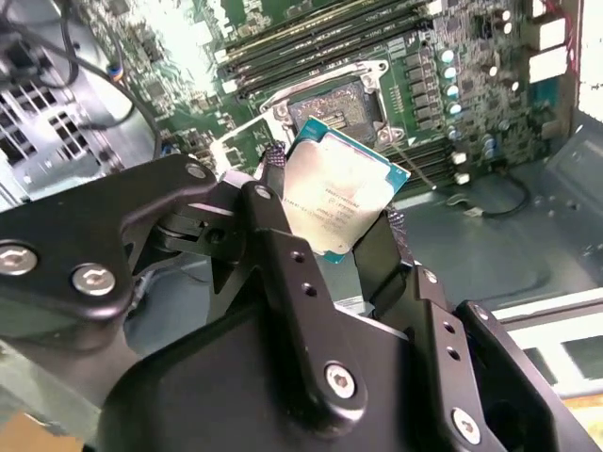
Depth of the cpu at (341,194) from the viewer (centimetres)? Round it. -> Depth: 14 centimetres.
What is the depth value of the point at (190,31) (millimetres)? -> The depth is 265 millimetres.
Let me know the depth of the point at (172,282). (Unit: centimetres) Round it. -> I'd say 37 centimetres.
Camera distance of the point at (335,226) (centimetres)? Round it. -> Close to 15 centimetres.
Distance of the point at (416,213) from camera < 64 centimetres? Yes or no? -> Yes.
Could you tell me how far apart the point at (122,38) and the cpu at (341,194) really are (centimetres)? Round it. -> It comes to 23 centimetres.
